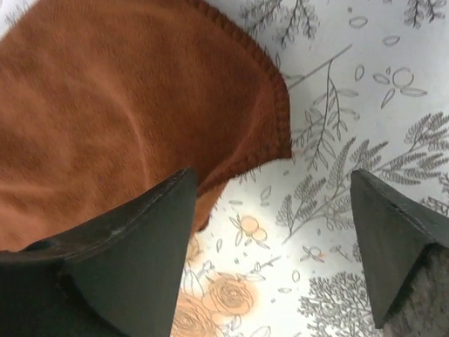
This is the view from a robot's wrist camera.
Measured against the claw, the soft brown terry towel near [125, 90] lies left.
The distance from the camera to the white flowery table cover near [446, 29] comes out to 145 mm.
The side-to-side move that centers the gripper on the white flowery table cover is 67 mm right.
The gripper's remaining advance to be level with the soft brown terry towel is 46 mm.
